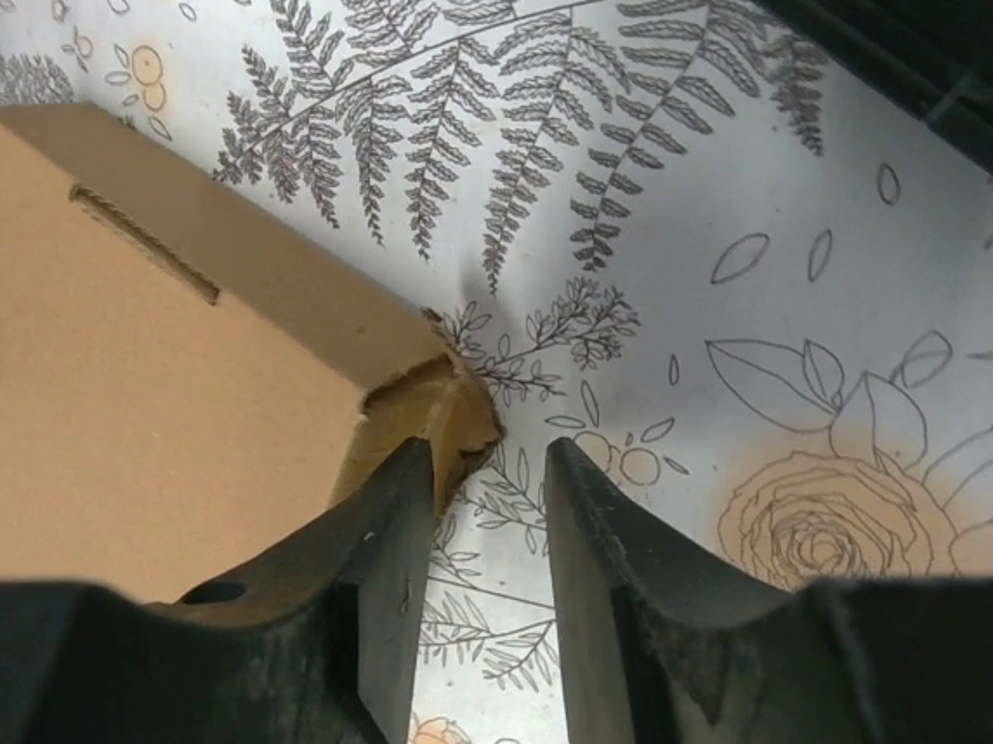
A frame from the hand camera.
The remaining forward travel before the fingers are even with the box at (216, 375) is 1.7 centimetres.
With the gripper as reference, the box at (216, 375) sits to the left.
